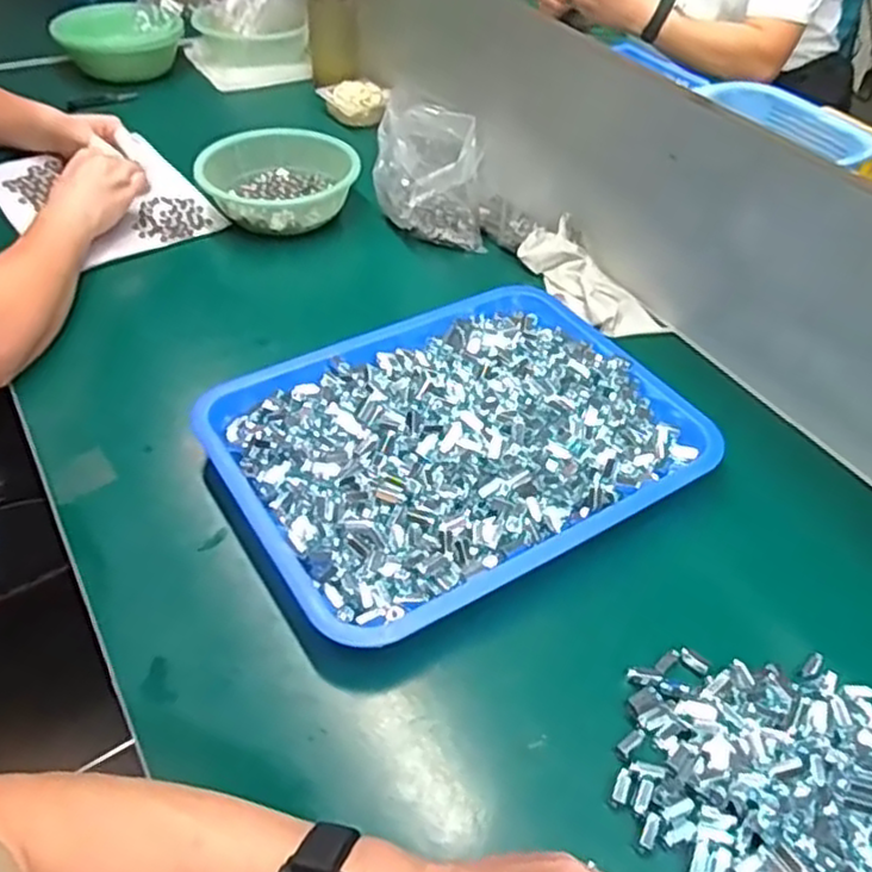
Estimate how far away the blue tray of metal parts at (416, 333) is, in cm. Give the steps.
Edge pixels: (281, 580), (661, 379)
True size ≈ 37.1 cm
Apparent size = √((661 - 281)² + (580 - 379)²) = 430 px
Focal length ≈ 770 px
Distance from the camera = focal length · true size / apparent size = 770 · 37.1 / 430 = 66.4 cm
